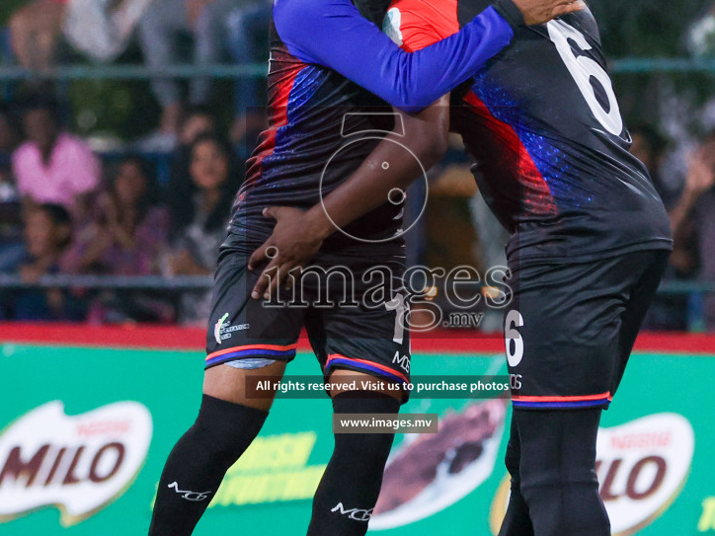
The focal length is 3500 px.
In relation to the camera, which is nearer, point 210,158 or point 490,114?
point 490,114

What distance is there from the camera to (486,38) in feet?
26.0

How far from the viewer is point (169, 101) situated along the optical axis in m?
20.1

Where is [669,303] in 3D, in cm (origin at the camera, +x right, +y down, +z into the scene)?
(155, 18, 1738)

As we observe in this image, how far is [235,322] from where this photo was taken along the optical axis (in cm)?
891

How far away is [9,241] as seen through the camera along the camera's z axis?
1969cm

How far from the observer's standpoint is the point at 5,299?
18529mm

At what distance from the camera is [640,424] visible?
555 inches

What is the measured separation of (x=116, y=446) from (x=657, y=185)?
4.10 m

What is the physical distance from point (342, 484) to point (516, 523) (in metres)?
0.62

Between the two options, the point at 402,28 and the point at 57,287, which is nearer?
the point at 402,28

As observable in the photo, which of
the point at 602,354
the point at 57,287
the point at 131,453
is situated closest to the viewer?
the point at 602,354

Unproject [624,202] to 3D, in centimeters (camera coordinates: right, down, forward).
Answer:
(61, -15, 799)

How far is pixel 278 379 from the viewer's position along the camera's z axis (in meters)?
9.10

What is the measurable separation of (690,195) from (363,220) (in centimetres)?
857

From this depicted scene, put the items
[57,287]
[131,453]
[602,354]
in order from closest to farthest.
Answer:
[602,354] < [131,453] < [57,287]

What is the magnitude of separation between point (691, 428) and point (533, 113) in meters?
6.17

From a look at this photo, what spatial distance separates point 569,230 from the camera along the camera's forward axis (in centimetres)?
791

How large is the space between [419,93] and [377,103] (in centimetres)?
92

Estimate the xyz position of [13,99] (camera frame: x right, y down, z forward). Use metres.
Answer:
(-2.05, -1.01, 20.91)

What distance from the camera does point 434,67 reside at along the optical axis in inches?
313

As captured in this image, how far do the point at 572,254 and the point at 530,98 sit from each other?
0.39 m

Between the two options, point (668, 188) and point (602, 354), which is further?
point (668, 188)
